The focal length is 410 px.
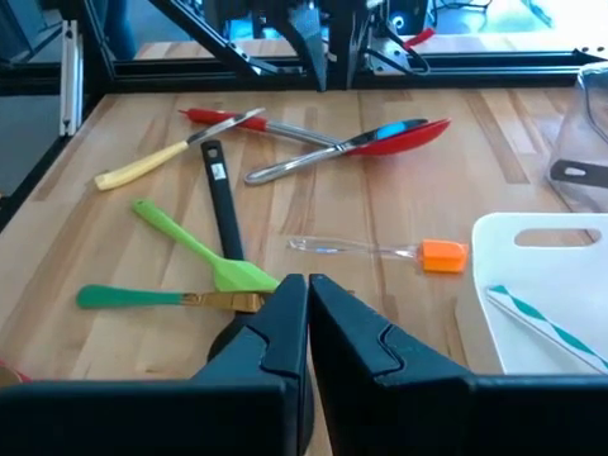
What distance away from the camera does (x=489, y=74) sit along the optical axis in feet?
1.884

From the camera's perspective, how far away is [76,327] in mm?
321

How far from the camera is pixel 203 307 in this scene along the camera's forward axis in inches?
13.16

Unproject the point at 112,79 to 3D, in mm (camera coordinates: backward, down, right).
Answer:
(-586, -220, -284)

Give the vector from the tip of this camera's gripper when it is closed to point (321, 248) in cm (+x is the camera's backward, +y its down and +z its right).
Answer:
(-26.9, 0.1, 1.2)

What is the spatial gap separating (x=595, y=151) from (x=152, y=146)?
474 millimetres

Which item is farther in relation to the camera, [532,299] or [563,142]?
[563,142]

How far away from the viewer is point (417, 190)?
43.4 centimetres

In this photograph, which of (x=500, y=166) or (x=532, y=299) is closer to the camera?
(x=532, y=299)

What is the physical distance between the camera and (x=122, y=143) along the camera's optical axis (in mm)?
504

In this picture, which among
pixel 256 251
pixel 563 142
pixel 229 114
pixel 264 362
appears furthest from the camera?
pixel 229 114

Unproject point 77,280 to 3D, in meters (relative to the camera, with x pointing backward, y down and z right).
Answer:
(-0.354, 0.047, -0.202)

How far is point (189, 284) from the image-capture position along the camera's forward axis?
1.150ft

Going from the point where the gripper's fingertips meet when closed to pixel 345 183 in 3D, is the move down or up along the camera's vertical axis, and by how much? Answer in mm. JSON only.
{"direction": "up", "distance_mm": 66}

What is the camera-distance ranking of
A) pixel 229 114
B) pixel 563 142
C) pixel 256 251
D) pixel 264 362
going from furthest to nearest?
pixel 229 114, pixel 563 142, pixel 256 251, pixel 264 362

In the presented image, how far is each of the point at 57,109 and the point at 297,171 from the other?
37.9 centimetres

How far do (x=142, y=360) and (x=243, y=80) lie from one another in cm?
42.4

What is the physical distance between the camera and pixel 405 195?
429 millimetres

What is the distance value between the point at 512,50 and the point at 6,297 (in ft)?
2.360

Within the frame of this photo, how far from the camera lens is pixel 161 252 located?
37.7cm

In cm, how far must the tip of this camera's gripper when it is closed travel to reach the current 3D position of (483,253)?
23.2

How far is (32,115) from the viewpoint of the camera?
2.291 m

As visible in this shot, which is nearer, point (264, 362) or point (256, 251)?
point (264, 362)

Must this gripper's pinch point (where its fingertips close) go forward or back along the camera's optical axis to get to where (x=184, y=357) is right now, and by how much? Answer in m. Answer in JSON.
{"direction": "forward", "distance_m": 0.194}

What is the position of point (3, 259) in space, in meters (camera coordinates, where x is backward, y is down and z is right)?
(-0.371, 0.030, -0.287)

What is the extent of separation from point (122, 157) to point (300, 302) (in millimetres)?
465

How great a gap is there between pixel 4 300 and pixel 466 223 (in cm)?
42.3
